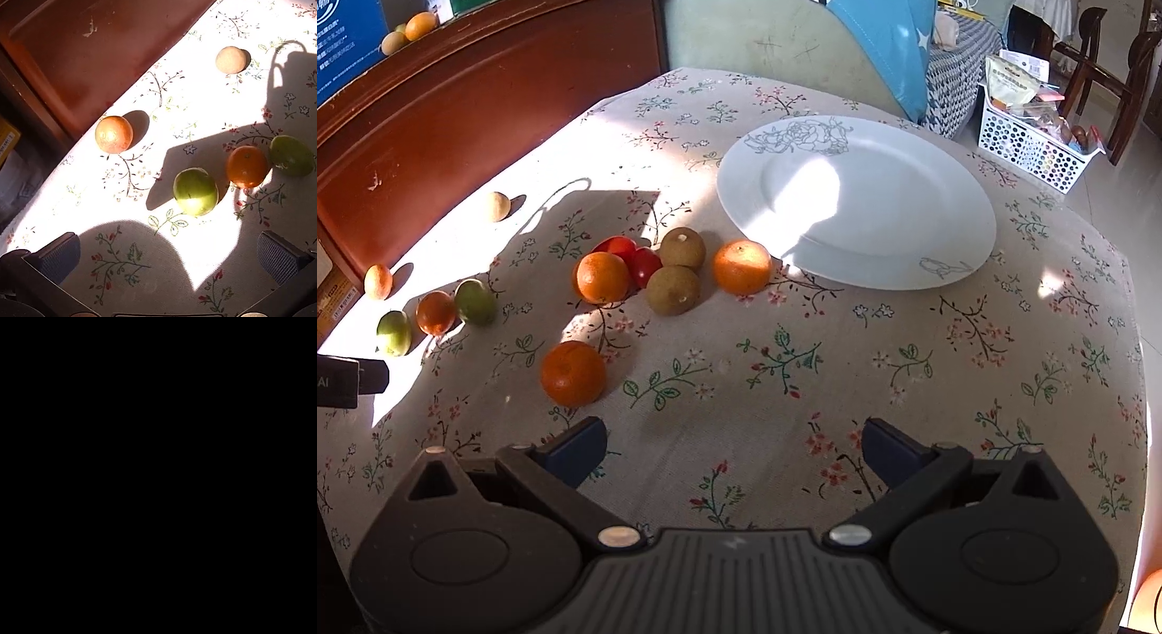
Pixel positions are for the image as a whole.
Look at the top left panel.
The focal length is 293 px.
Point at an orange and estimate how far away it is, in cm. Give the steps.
Pixel: (247, 166)
Edge pixels: (233, 183), (260, 149)
Span in the image = √((260 - 233)² + (183 - 149)²) = 43 px
Actual span ≈ 3.1 cm
Depth = focal length · actual span / span in the image = 293 · 3.1 / 43 = 21.1 cm
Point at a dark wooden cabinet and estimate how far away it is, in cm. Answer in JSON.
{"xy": [90, 11], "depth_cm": 20.3}
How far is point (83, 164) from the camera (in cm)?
24.5
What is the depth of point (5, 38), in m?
0.16
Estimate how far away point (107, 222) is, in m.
0.21
